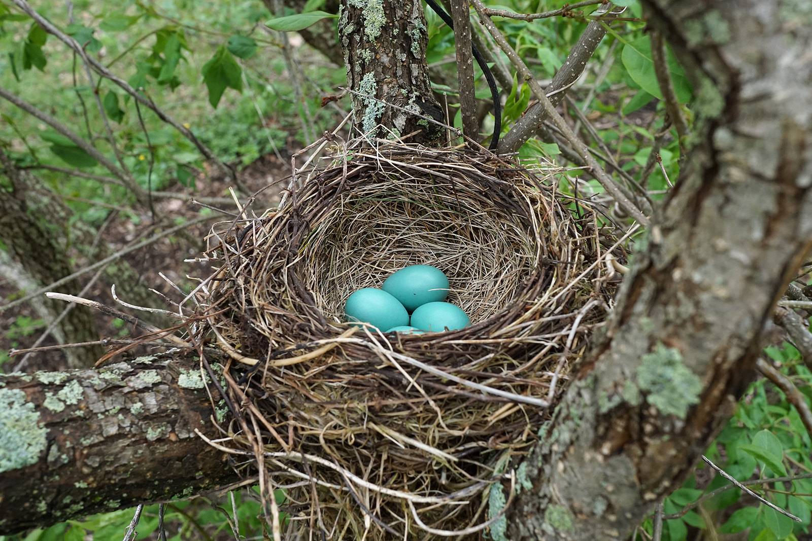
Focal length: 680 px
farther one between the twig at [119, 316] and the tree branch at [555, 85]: tree branch
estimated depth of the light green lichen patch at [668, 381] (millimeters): 200
